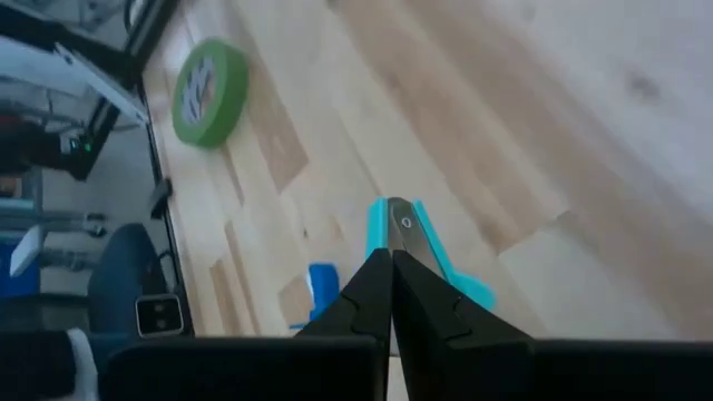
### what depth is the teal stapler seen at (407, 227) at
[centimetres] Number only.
11.9

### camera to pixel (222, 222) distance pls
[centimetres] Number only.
37.4

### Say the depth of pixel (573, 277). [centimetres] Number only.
15.8

